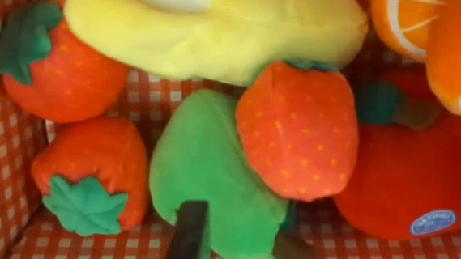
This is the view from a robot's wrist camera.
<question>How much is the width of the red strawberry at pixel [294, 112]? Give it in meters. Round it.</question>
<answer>0.05 m.</answer>
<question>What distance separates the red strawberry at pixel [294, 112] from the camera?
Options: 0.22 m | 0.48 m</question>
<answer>0.22 m</answer>
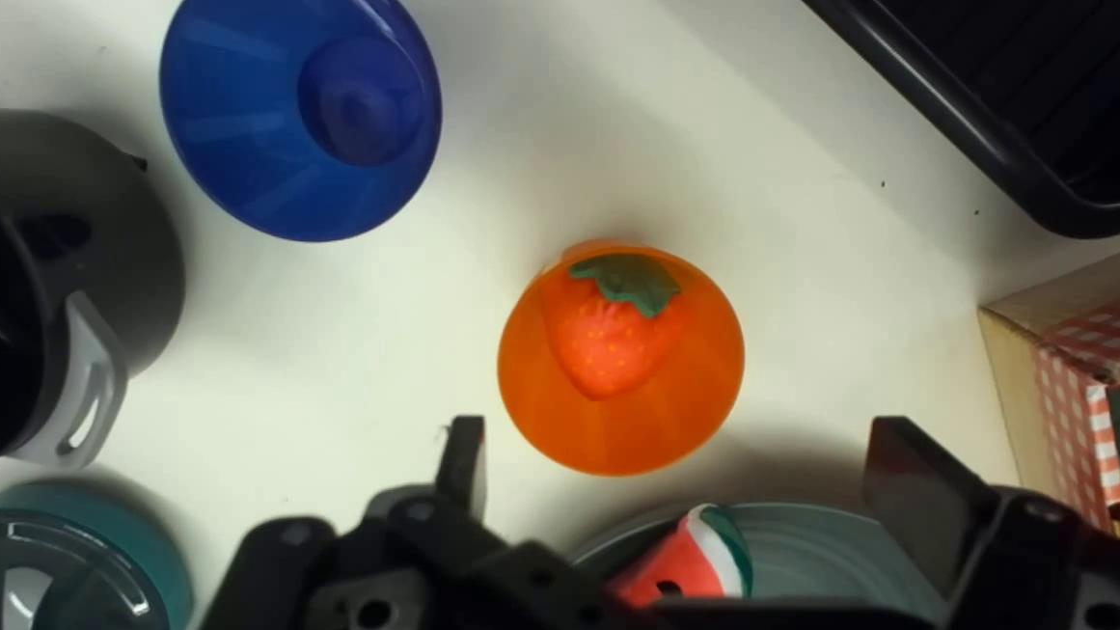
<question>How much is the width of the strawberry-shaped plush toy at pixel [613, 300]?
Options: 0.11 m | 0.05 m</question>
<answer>0.05 m</answer>
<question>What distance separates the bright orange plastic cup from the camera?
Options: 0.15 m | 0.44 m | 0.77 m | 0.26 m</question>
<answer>0.26 m</answer>
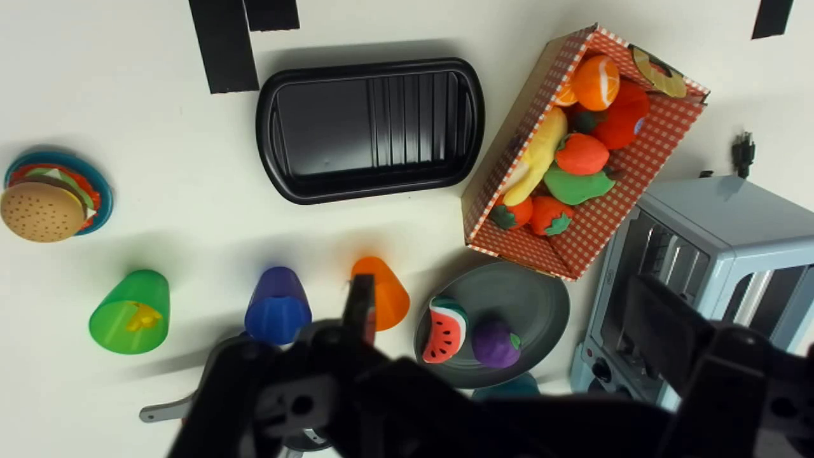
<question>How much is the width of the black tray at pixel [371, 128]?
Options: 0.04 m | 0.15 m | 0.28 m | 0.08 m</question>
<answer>0.15 m</answer>
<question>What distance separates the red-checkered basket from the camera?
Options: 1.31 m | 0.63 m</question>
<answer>0.63 m</answer>
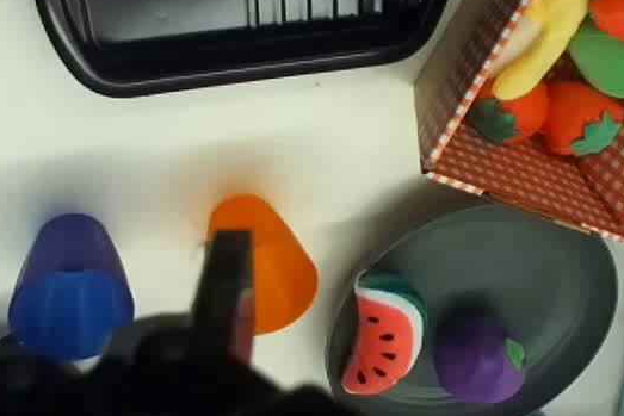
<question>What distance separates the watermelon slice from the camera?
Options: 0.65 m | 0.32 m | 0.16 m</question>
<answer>0.65 m</answer>
